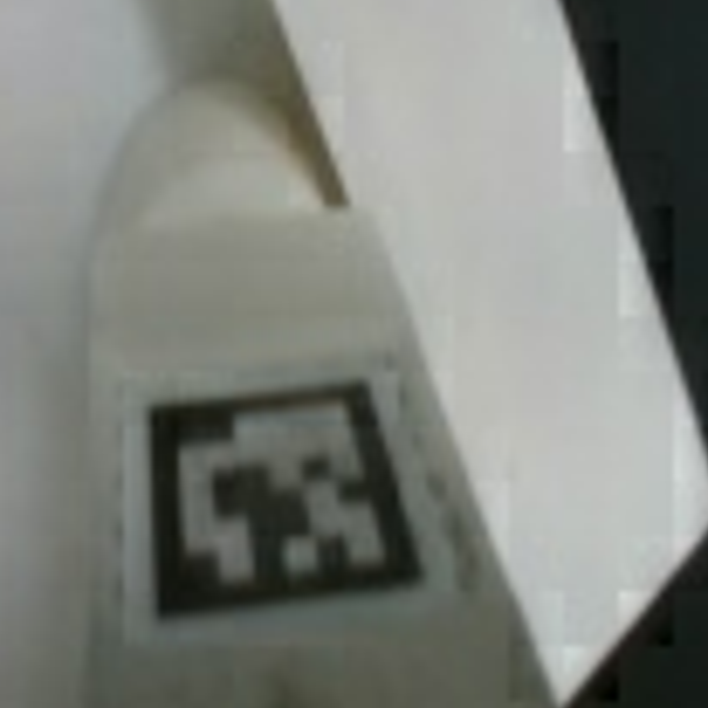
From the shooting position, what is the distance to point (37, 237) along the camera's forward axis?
14.4 cm

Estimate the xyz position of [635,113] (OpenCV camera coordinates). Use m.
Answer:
(0.040, -0.020, 0.161)

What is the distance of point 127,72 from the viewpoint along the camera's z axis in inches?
5.60

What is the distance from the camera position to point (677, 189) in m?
0.164

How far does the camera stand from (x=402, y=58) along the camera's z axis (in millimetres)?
124

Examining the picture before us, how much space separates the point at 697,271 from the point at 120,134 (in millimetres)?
86

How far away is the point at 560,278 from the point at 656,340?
0.045 ft

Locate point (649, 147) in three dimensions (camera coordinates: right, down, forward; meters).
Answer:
(0.042, -0.017, 0.162)

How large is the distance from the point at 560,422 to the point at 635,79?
38 millimetres

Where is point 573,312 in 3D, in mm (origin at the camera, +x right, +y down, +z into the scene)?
(26, -3, 135)

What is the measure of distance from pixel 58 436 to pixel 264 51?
0.138 feet

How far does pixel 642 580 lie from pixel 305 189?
0.052m

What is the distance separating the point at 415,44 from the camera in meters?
0.124

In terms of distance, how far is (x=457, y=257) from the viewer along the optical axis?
0.428 feet

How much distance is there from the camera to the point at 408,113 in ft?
0.413

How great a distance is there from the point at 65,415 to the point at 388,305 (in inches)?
2.70

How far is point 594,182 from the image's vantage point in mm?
132

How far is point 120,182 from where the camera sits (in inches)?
5.52
